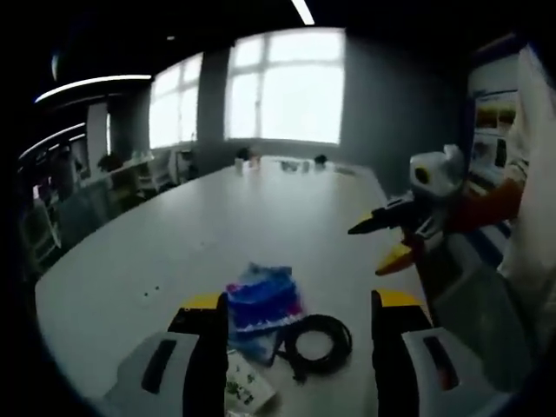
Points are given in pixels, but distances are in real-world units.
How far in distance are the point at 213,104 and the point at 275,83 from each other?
3.599 ft

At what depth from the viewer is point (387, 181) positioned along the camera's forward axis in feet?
6.999

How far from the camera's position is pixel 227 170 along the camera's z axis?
50.93 inches

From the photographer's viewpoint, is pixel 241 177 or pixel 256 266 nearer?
pixel 256 266

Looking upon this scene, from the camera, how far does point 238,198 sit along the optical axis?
2.632 ft

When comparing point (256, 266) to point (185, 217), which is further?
point (185, 217)

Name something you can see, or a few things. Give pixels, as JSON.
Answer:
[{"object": "cable", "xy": [317, 340]}, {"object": "bright windows", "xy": [286, 87]}]

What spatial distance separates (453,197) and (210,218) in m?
0.684

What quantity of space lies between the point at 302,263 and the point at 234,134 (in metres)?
2.651

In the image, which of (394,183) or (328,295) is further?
(394,183)

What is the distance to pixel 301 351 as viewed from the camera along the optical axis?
0.239m

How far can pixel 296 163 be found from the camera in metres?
1.530

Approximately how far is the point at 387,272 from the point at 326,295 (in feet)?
0.618

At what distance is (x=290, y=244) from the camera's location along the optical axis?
51.7 cm

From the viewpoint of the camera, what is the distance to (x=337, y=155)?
222.0 cm

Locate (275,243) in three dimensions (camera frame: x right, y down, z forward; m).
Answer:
(-0.055, 0.083, 0.517)

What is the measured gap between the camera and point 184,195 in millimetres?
824

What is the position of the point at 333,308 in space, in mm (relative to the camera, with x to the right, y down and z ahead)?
(74, 185, 324)
